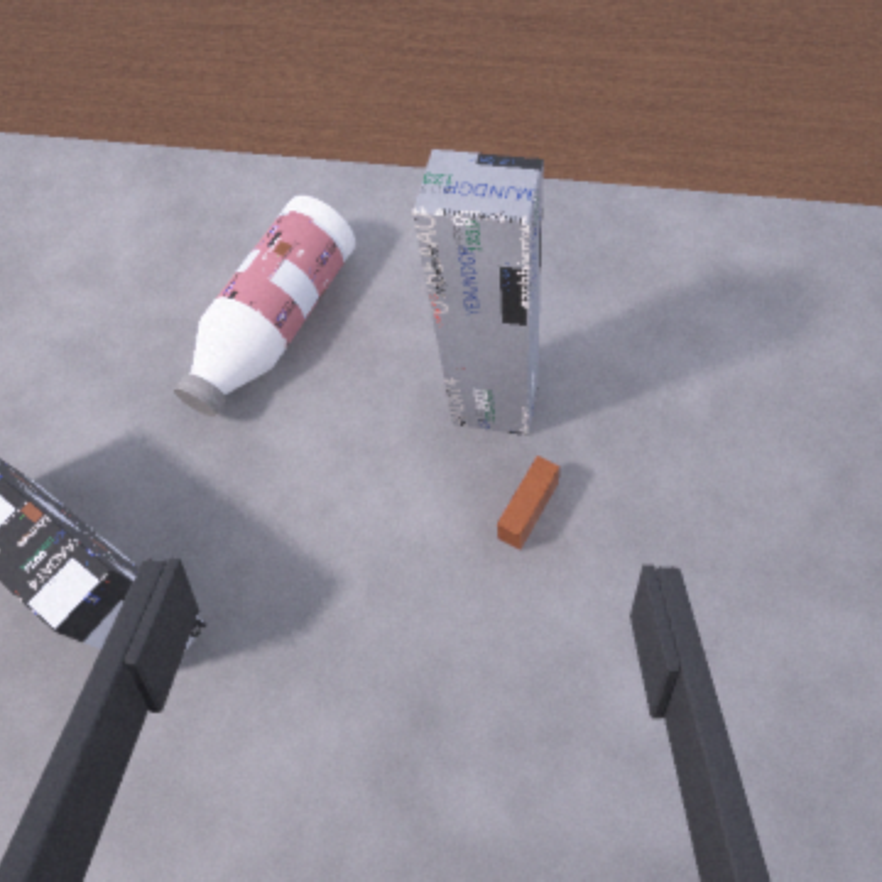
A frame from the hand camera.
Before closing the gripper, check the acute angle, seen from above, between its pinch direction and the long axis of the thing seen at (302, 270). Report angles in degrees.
65
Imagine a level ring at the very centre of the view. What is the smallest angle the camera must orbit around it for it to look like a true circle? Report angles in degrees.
28
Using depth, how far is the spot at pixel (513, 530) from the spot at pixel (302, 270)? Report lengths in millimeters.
230
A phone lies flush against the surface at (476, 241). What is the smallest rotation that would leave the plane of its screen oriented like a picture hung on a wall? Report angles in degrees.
0
